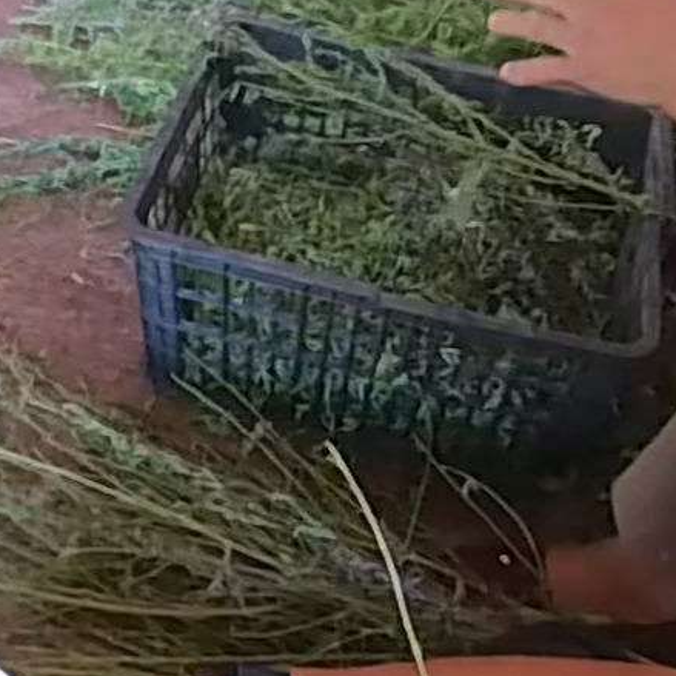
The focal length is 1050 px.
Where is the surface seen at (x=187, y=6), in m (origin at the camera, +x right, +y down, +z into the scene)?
(-0.222, -0.489, 1.512)

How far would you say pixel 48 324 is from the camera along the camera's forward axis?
1.22 meters

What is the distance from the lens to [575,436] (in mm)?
1115

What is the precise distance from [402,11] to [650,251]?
575mm

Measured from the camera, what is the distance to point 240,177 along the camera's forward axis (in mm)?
1206

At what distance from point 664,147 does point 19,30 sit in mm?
920

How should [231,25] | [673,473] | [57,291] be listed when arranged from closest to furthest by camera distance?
[673,473]
[231,25]
[57,291]

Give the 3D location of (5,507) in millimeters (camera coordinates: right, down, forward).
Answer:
(-322, 164, 1011)

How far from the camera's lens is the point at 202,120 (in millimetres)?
1123

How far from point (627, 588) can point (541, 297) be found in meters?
0.28

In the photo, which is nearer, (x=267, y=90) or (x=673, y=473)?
(x=673, y=473)

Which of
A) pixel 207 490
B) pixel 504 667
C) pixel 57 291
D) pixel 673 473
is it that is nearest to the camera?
pixel 504 667

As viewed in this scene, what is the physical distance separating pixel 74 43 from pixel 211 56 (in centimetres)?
44.1

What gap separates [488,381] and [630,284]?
164 millimetres

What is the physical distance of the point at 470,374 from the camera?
1031mm

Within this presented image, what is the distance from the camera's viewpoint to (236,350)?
109.0 cm

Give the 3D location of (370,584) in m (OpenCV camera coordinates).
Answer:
(0.026, 0.206, 0.902)

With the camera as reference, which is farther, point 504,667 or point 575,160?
point 575,160

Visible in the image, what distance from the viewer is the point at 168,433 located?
1139mm

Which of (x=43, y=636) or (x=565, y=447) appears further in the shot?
(x=565, y=447)

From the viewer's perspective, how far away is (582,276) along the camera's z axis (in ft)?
3.64

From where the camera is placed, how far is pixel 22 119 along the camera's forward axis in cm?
140.7

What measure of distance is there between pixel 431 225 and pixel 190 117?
0.903ft
